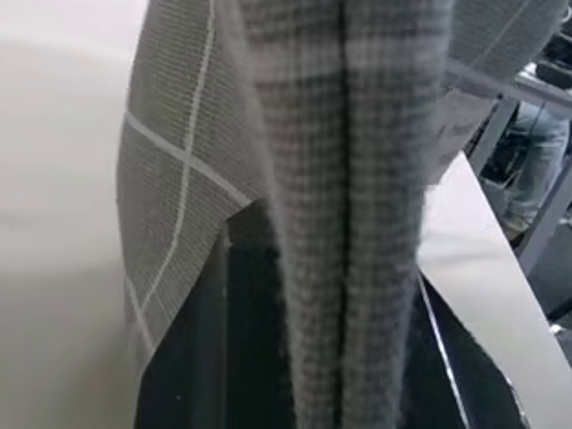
What's the range from the camera to the surface at (494, 237)? 37.5 centimeters
What's the range from the camera to the surface at (466, 411)? 6.6 centimeters
What's the range from the camera to the surface at (241, 15)? 5.8 centimeters
What's the range from the camera to the surface at (501, 305)? 31.0 centimeters
What's the range from the camera to the surface at (486, 422)? 6.5 centimeters
